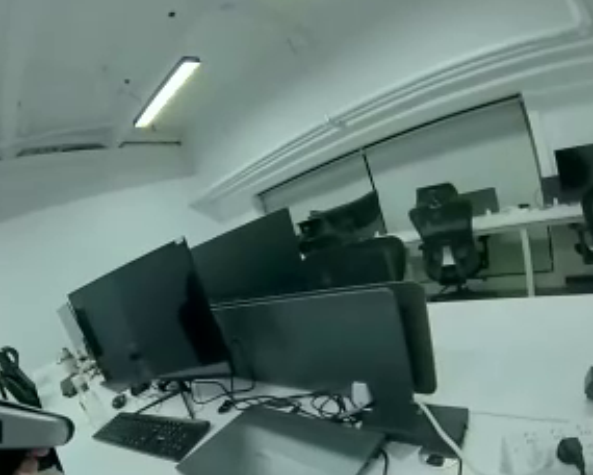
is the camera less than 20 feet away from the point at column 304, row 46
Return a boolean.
True

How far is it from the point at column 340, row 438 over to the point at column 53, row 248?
Around 14.0 feet

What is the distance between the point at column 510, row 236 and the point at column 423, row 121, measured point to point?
Around 4.9 feet

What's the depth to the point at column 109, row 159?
Around 14.1 feet

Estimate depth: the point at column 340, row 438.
Around 1.6 feet

